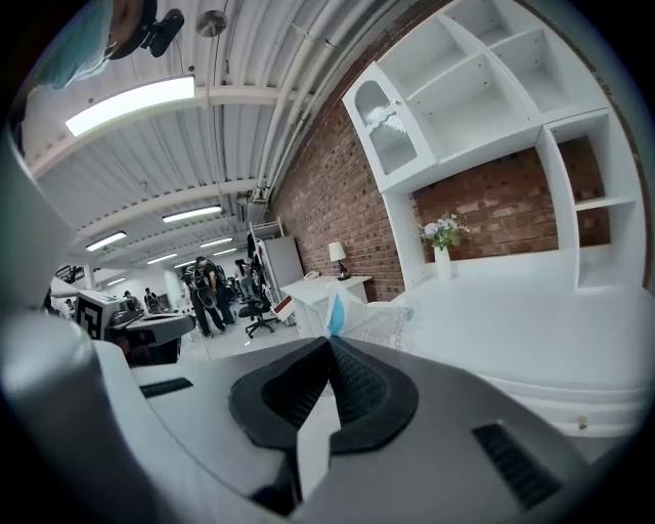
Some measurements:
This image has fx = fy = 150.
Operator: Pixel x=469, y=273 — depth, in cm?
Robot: That's 62.1 centimetres.
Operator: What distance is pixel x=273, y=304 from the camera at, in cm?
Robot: I'd say 265.9 centimetres.
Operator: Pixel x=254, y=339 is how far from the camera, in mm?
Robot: The camera is 2210 millimetres from pixel x=254, y=339.
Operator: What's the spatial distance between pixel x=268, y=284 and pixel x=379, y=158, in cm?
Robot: About 266.7 centimetres.
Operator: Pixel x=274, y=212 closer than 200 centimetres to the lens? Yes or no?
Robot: no
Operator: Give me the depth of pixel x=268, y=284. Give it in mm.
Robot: Roughly 2738 millimetres.
